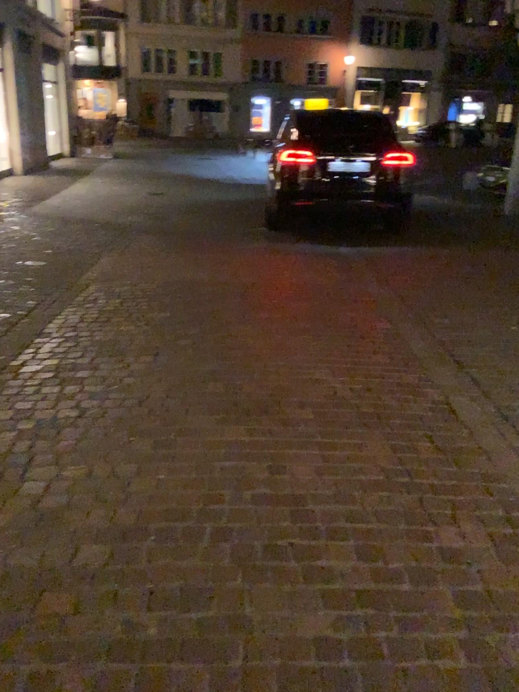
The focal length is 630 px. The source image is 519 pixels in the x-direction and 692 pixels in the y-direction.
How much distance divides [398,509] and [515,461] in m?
0.77

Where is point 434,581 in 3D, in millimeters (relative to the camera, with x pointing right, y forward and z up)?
(566, 2059, -763)

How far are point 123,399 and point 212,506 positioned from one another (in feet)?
3.65

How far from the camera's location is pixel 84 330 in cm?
442

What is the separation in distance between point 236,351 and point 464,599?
2.31m

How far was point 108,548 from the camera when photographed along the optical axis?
7.12 ft

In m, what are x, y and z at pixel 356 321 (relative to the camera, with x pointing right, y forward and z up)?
(0.72, 4.71, 0.18)

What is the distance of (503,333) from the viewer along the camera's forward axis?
460 centimetres

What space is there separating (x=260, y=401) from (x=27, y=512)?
1.32 metres

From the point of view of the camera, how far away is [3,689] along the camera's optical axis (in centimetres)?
164

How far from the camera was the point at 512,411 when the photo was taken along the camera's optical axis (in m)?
3.39

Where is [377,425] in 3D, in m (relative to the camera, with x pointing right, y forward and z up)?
(0.58, 3.12, -0.39)

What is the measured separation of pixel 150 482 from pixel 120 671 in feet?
3.08

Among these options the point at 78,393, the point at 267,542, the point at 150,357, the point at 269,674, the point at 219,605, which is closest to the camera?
the point at 269,674

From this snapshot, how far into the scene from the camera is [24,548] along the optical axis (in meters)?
2.18

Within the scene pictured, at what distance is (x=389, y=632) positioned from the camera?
1841 mm

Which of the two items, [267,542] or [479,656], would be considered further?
[267,542]

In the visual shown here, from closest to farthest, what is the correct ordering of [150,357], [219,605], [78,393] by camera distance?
1. [219,605]
2. [78,393]
3. [150,357]

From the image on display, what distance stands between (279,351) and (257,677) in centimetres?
252

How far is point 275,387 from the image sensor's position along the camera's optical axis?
11.5 feet

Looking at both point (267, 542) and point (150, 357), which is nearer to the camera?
point (267, 542)

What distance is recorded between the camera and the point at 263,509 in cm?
241

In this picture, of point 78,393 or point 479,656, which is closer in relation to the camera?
point 479,656
